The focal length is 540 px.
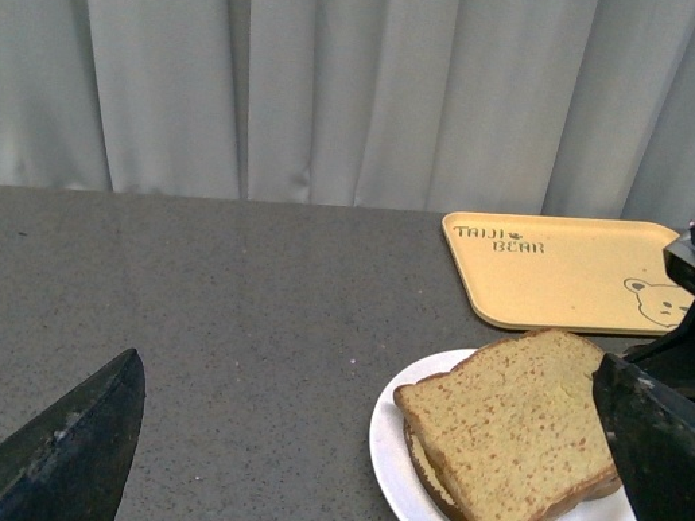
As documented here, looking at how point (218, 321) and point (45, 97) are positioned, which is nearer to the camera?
point (218, 321)

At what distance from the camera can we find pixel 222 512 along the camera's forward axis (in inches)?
13.51

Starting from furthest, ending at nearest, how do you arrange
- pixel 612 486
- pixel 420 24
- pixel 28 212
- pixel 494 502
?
pixel 28 212 > pixel 420 24 > pixel 612 486 > pixel 494 502

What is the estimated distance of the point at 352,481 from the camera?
1.227 feet

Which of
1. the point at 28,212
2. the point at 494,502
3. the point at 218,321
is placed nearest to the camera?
the point at 494,502

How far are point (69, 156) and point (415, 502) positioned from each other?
2.073 ft

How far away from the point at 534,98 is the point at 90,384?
668 millimetres

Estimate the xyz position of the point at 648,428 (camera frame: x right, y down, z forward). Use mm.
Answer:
(47, 26, 86)

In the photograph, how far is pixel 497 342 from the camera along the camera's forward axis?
15.53 inches

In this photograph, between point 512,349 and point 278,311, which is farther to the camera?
point 278,311

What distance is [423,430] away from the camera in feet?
1.164

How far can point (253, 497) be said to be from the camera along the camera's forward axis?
355 millimetres

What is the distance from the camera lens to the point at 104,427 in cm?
8.0

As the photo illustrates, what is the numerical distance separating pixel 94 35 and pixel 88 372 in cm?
40.5

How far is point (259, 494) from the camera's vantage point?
357 millimetres

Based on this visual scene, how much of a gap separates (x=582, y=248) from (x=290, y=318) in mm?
402

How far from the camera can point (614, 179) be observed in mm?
727

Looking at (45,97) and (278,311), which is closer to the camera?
(278,311)

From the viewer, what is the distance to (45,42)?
2.007 ft

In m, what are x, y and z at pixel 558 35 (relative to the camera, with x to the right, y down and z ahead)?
(0.236, -0.252, 0.618)

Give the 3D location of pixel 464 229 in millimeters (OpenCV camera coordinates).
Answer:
(151, -40, 712)

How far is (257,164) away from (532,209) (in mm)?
375

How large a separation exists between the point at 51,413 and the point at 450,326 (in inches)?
19.18
